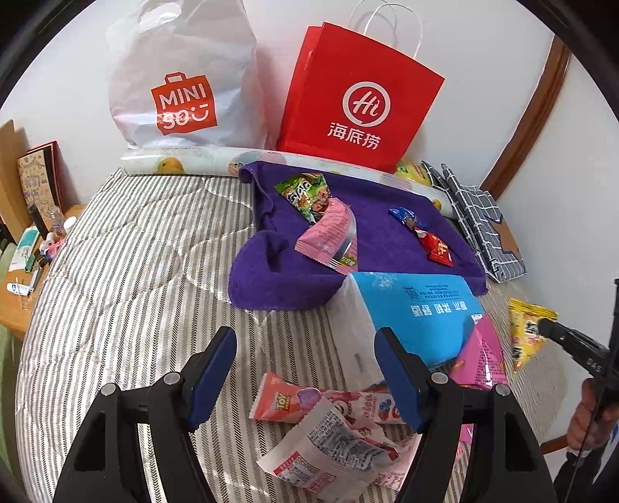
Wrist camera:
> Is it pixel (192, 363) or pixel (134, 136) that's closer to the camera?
Pixel (192, 363) is nearer the lens.
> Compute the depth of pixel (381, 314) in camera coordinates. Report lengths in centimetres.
I'd say 15.8 centimeters.
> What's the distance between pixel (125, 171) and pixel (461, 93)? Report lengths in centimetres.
Somewhere around 71.2 centimeters.
